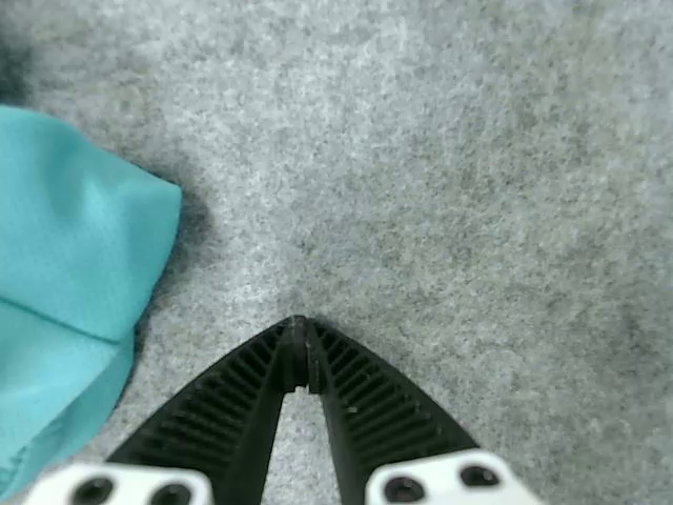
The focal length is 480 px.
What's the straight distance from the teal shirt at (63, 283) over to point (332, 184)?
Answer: 6.4 cm
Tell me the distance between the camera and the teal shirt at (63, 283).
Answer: 9.2 cm
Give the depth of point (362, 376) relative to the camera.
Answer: 10.1 cm
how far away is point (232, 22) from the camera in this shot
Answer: 11.7 cm
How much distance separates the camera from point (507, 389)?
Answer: 12.9 cm
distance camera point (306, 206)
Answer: 12.3 cm
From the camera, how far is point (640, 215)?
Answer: 12.3 cm
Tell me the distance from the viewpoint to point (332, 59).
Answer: 11.8 cm
